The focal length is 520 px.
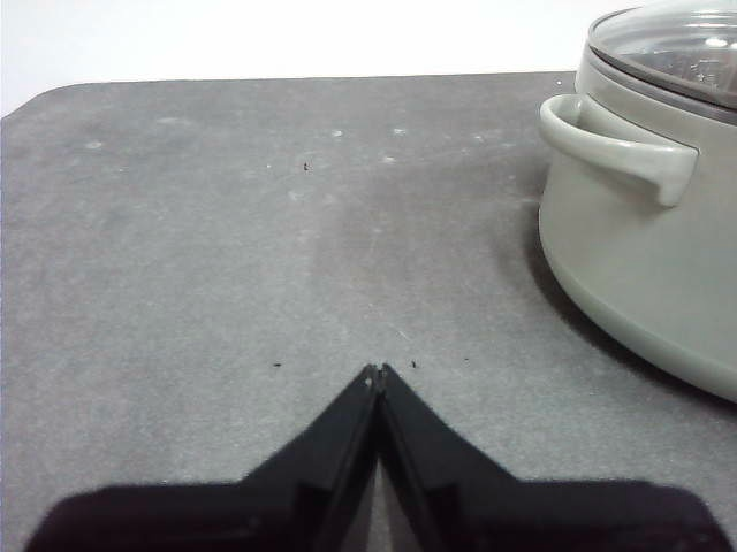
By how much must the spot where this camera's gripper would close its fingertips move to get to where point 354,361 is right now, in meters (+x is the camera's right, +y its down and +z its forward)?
(-0.012, 0.018, 0.143)

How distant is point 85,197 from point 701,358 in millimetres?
437

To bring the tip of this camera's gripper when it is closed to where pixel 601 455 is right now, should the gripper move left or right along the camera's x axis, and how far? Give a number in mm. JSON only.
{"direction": "right", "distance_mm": 98}

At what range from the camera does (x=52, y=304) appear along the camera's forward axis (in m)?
0.314

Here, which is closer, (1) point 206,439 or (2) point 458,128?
(1) point 206,439

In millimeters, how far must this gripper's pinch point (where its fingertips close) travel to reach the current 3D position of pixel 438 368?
144

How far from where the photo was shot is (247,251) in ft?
1.181

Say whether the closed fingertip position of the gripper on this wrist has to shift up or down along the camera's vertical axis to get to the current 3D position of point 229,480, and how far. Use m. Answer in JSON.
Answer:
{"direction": "down", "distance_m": 0.058}

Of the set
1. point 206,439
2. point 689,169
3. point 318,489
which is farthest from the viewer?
point 206,439

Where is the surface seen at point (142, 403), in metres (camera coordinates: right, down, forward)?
(-0.113, 0.061, 0.253)

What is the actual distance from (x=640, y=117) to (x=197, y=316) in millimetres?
248

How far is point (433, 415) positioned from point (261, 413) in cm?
16.7

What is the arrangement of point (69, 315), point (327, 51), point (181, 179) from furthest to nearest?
point (327, 51) > point (181, 179) > point (69, 315)

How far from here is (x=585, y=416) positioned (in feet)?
0.807

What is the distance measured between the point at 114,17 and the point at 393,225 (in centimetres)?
51.7

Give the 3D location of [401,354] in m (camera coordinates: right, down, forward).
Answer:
(0.013, 0.042, 0.280)

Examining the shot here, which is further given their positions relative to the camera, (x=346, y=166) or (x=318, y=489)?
(x=346, y=166)

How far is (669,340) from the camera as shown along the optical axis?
236mm

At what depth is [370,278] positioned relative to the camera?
1.099 feet

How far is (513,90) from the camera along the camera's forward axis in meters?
0.649

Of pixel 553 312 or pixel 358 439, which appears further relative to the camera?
pixel 553 312

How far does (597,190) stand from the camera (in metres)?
0.246

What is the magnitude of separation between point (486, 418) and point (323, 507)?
0.625 ft

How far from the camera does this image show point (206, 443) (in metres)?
0.235

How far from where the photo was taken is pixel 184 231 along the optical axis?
382mm

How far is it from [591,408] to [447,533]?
0.214 metres

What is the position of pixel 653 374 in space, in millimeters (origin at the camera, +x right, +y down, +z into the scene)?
(140, 50, 267)
